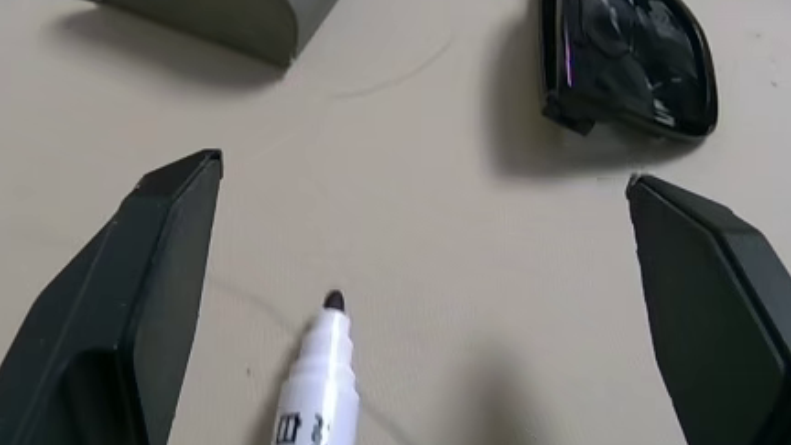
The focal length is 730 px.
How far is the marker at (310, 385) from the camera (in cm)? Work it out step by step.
Physical size ≈ 1.4 cm
Edge pixels: (283, 382), (358, 392)
Size in pixels = √((358 − 283)² + (392 − 382)²) = 76 px
Distance from the camera = focal length × physical size ÷ size in pixels = 730 × 1.4 ÷ 76 = 13.4 cm
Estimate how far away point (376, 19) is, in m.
0.21
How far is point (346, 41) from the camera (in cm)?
20.5
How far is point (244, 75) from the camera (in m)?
0.19
